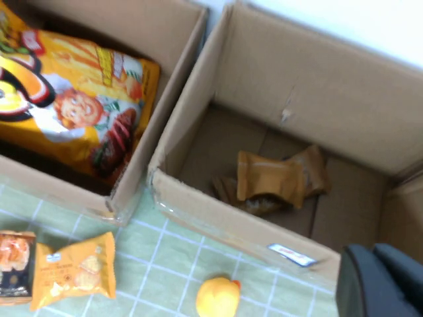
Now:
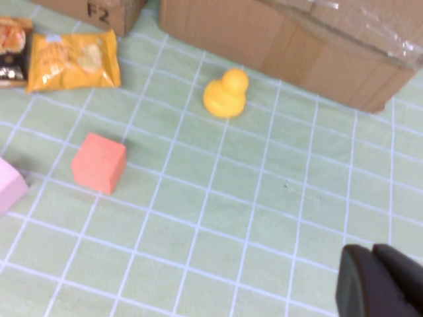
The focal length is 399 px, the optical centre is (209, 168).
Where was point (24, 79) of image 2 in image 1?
[28, 295]
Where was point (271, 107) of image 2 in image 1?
[265, 302]
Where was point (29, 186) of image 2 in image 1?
out of view
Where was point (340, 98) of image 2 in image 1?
hidden
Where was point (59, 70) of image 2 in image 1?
[59, 292]
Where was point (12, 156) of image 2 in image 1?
out of view
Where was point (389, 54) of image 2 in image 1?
hidden
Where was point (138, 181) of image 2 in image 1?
out of view
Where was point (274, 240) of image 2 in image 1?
out of view
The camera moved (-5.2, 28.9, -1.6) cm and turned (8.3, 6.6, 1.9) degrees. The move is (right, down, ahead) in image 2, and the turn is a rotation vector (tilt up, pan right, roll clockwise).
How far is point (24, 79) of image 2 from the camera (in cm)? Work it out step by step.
In image 1: (28, 295)
Lens distortion: small
Without the rotation = (28, 295) rotated by (-8.3, -6.6, -1.9) degrees = (-39, 381)
Shift in y = 381 - 79 = 302 px
Pixels from centre = 381 - 168 = 213 px
Depth = (focal length * move down - pixels from centre * move ahead) / shift = (399 * 28.9 - 213 * (-1.6)) / 302 = (11531.1 - (-340.8)) / 302 = 11871.9 / 302 = 39.3 cm
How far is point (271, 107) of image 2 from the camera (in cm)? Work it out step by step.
In image 1: (265, 302)
Lens distortion: small
Without the rotation = (265, 302) rotated by (-8.3, -6.6, -1.9) degrees = (226, 367)
Shift in y = 367 - 107 = 260 px
Pixels from centre = 367 - 168 = 199 px
Depth = (focal length * move down - pixels from centre * move ahead) / shift = (399 * 28.9 - 199 * (-1.6)) / 260 = (11531.1 - (-318.4)) / 260 = 11849.5 / 260 = 45.6 cm
